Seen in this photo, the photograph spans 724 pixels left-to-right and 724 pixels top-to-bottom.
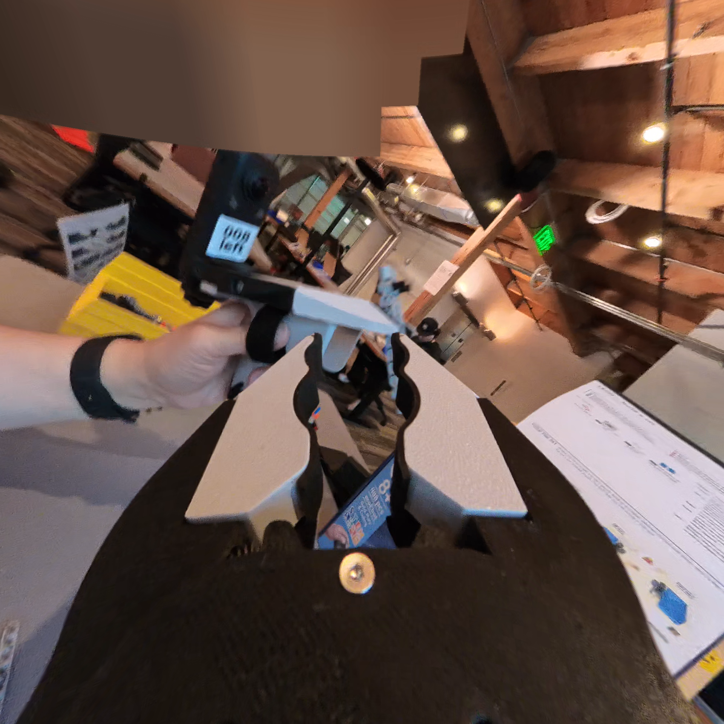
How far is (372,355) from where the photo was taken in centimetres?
266.2

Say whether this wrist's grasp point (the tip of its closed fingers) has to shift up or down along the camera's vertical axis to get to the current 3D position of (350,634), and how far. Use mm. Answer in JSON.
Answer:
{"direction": "down", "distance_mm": 52}

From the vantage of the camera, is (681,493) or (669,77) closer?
(681,493)

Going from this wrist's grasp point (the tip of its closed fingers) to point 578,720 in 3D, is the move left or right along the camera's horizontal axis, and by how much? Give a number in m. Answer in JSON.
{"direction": "right", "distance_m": 0.028}

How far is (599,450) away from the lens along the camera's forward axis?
1.474 feet

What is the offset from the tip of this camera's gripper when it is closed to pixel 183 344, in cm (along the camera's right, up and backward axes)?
(-11.9, -0.1, -5.1)

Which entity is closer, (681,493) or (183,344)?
(183,344)

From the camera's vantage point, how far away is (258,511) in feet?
0.209

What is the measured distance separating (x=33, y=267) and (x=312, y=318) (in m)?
0.654

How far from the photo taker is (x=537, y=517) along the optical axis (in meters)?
0.062

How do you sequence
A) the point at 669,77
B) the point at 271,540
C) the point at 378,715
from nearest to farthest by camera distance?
the point at 378,715 → the point at 271,540 → the point at 669,77

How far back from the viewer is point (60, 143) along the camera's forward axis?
11.031 feet

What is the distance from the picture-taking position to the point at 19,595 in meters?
0.237

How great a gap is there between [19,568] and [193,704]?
0.356 m

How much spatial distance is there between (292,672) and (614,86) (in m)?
3.778

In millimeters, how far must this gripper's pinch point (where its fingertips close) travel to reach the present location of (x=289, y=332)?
64

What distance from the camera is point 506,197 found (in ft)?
11.090

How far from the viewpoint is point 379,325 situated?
6.81 inches

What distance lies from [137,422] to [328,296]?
1.339 feet

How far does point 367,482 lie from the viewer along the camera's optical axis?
457 millimetres

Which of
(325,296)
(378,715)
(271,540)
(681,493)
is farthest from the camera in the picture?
(681,493)

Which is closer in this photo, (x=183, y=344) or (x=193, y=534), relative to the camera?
(x=193, y=534)

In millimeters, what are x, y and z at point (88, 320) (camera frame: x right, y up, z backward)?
(-383, 58, -425)

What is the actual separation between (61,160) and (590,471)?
15.168 feet

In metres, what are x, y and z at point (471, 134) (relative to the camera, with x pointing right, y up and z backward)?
(1.019, 2.113, -2.816)

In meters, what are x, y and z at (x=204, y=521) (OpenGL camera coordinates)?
(-0.032, -0.032, -0.062)

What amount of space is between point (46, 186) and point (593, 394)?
3.685 meters
